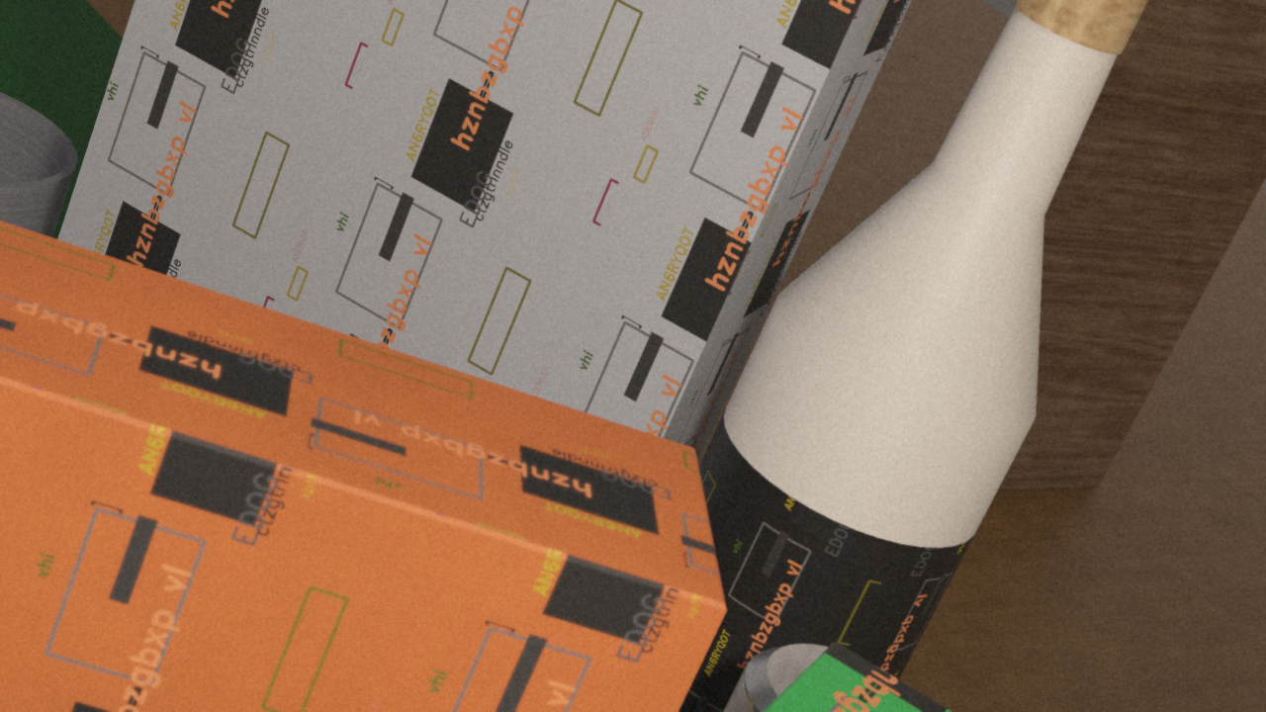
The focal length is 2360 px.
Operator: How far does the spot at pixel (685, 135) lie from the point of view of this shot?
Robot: It's 63.5 centimetres away.
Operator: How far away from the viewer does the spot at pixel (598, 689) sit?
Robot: It's about 41.3 centimetres away.
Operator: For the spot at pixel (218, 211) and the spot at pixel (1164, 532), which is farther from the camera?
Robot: I think the spot at pixel (1164, 532).
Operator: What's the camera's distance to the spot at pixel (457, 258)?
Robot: Looks like 67.0 centimetres.
